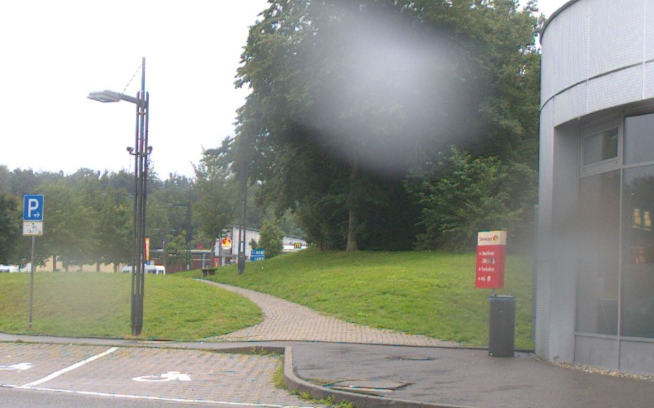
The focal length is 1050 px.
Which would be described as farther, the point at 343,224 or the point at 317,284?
the point at 343,224

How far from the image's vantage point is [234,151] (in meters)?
44.3

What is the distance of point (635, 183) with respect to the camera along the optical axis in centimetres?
1896

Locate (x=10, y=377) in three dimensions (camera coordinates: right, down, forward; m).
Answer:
(-4.70, 2.45, 15.19)

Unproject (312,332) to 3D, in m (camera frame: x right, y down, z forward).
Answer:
(-0.31, 2.59, 22.19)

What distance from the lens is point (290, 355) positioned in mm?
17031

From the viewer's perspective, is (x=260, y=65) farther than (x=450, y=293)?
Yes

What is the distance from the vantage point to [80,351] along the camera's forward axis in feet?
65.1

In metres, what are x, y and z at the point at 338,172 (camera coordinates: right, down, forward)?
(0.48, -1.41, 49.57)

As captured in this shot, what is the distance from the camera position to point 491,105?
43.3 metres

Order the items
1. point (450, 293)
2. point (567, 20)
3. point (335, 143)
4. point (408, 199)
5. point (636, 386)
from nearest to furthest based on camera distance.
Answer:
point (636, 386), point (567, 20), point (450, 293), point (335, 143), point (408, 199)

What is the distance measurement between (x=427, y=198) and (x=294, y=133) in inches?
264

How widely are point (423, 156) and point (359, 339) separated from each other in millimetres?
24807

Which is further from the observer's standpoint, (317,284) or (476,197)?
(476,197)

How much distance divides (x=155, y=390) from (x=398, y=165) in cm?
3560

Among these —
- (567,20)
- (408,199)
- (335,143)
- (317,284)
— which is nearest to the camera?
(567,20)

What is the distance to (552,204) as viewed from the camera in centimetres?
1751

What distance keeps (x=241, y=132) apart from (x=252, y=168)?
2.82m

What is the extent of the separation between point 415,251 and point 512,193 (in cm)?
442

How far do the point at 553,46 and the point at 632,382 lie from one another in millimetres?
6204

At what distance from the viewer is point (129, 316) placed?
1003 inches

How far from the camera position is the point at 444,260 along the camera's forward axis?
125 feet

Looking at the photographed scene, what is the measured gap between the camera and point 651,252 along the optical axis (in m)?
21.8
